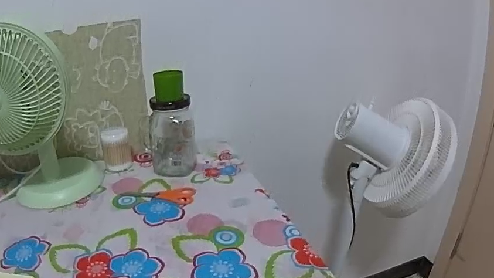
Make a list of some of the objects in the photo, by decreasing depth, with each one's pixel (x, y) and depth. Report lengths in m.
white plastic object: [384, 143]; 0.699 m
white electric fan: [408, 152]; 0.689 m
glass jar: [169, 134]; 0.617 m
orange scissors: [182, 196]; 0.593 m

